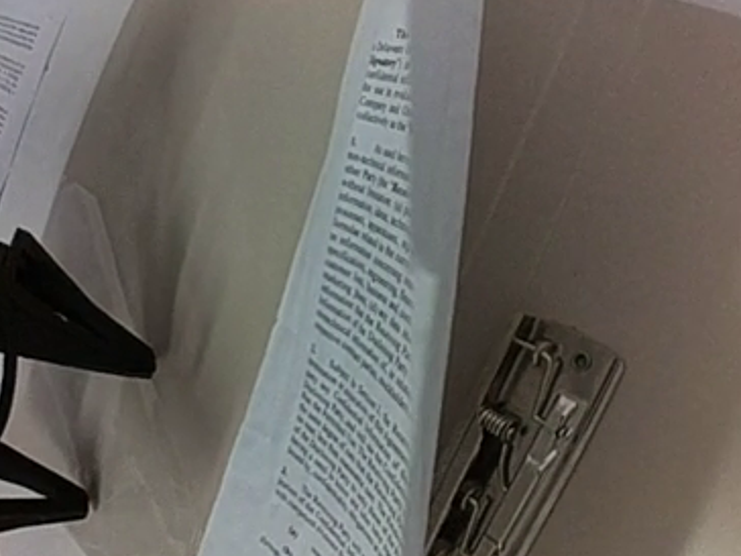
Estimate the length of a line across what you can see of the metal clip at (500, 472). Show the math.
Actual size ≈ 3.7 cm
Endpoints: (450, 444), (555, 503)
Apparent size = sqrt((555 - 450)^2 + (503 - 444)^2) = 120 px
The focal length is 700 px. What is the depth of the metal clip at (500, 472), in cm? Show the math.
Depth = focal length * actual size / apparent size = 700 * 3.7 / 120 = 21.6 cm
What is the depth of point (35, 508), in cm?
27.1
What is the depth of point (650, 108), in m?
0.191
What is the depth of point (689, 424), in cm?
17.8
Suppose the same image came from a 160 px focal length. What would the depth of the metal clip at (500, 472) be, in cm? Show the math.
Depth = focal length * actual size / apparent size = 160 * 3.7 / 120 = 4.9 cm
